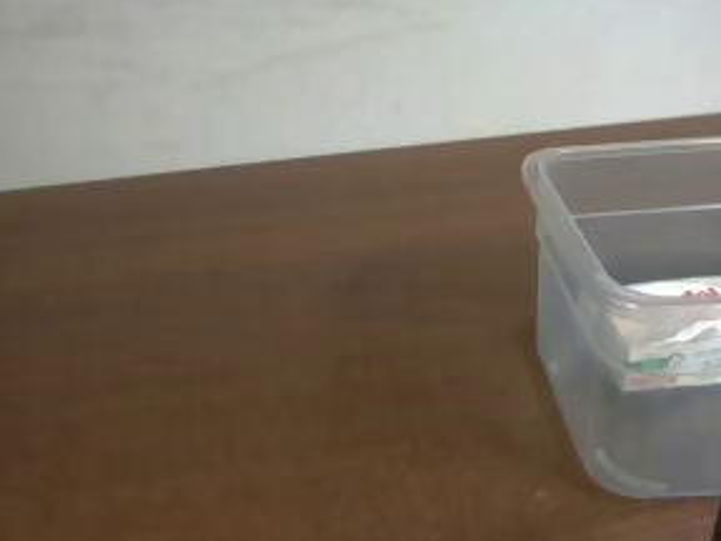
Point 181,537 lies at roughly 12.4 inches from the camera.
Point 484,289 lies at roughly 18.2 inches from the camera.
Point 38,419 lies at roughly 14.8 inches from the camera.
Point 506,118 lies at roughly 25.7 inches from the camera.
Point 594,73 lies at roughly 25.5 inches from the camera.
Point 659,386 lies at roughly 11.4 inches from the camera.
